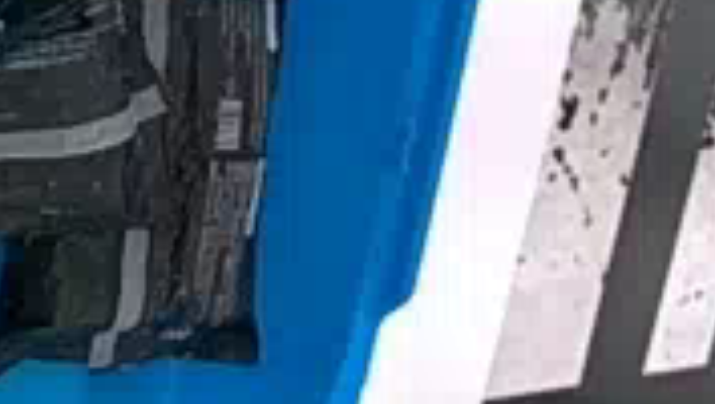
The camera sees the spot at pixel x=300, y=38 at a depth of 27.7 cm.
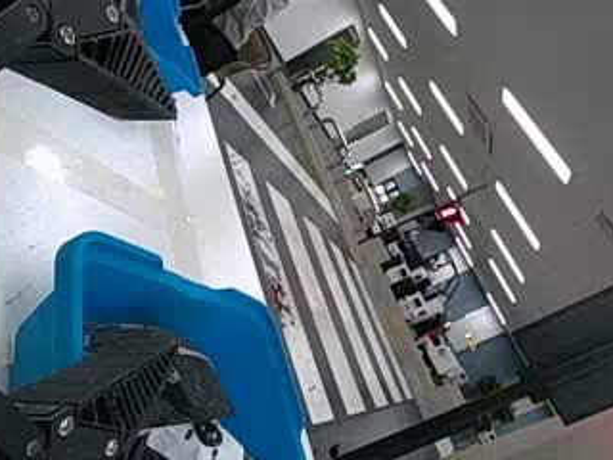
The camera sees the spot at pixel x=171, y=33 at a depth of 62.6 cm.
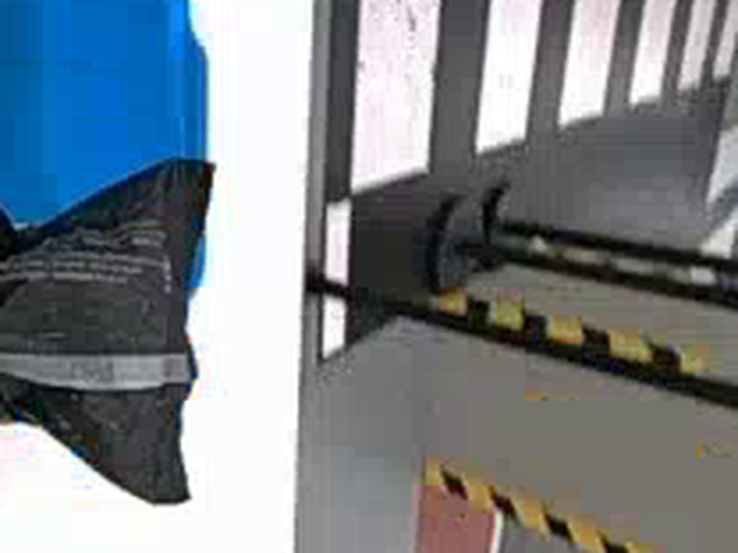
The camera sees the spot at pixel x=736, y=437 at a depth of 223.5 cm.
